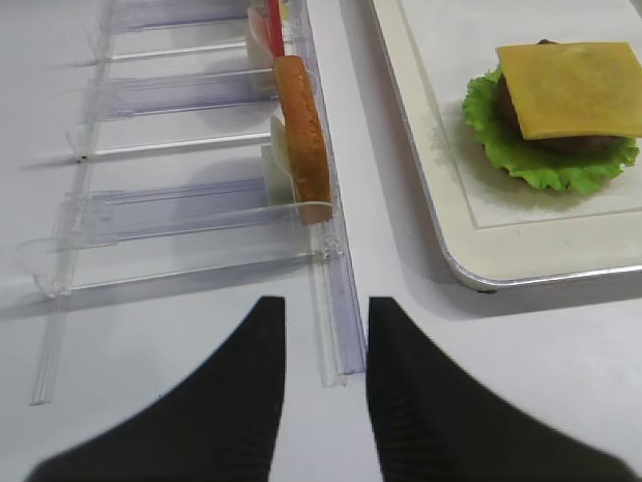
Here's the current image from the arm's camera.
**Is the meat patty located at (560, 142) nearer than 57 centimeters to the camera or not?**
yes

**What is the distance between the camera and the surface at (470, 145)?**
about 36.1 centimeters

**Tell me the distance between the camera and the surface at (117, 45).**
about 43.7 centimeters

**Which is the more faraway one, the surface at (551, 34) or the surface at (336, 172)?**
the surface at (551, 34)

